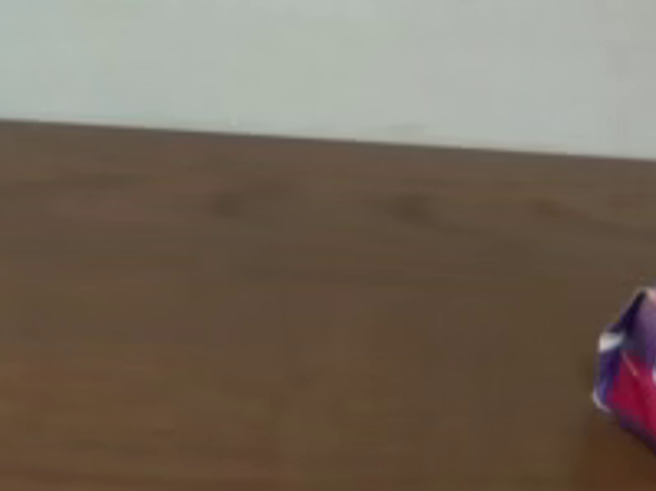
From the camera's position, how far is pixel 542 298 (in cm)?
48.8

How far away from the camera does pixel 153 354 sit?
0.414 metres

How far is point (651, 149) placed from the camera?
24.68 inches

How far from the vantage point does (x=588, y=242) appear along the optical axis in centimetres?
54.0

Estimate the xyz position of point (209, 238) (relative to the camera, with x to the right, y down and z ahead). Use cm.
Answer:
(-5.7, -0.3, 49.9)

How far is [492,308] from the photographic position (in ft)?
1.565

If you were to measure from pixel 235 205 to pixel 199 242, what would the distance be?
44mm

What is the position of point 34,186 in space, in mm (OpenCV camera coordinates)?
(-149, -30, 526)

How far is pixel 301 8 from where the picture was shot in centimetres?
57.1

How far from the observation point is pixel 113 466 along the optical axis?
1.167 feet

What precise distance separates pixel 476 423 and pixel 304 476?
0.074 metres

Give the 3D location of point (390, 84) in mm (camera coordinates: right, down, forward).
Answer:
(31, -87, 595)

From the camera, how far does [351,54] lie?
0.585m

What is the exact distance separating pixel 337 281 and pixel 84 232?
0.120m

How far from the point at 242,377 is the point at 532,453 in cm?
10.7

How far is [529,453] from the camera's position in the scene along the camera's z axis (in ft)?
1.292
